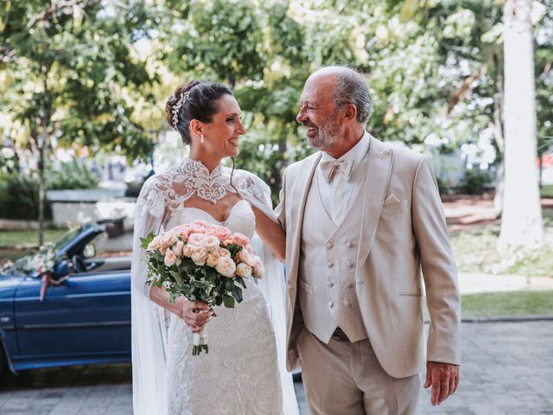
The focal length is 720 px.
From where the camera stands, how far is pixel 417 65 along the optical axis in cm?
1183

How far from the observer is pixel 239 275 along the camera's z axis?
297cm

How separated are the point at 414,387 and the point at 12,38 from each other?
9423mm

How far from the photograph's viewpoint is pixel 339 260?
2971mm

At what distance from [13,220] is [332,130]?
896 inches

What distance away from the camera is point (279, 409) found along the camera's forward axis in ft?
11.7

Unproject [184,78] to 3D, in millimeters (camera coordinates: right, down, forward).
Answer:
(-1530, -2148, 12016)

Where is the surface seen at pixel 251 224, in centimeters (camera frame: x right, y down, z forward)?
(-13, 8, 359)

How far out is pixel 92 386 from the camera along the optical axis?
6.84 meters

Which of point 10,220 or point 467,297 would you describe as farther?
point 10,220

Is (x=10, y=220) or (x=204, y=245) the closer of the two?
(x=204, y=245)

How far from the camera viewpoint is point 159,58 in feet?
38.9

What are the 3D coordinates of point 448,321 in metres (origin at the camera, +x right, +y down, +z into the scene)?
(0.69, 0.46, 2.93)

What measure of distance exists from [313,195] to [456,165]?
45284 mm

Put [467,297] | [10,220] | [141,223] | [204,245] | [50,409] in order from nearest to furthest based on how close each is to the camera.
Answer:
1. [204,245]
2. [141,223]
3. [50,409]
4. [467,297]
5. [10,220]

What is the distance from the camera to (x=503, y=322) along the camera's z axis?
30.2 ft

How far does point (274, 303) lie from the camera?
13.1 ft

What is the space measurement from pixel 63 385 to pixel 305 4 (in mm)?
7418

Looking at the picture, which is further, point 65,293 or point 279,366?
point 65,293

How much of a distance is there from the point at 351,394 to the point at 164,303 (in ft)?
3.04

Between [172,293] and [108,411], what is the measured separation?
3479 millimetres

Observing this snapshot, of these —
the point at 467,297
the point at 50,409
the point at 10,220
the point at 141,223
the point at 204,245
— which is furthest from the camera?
the point at 10,220

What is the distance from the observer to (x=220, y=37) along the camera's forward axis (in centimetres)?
1099
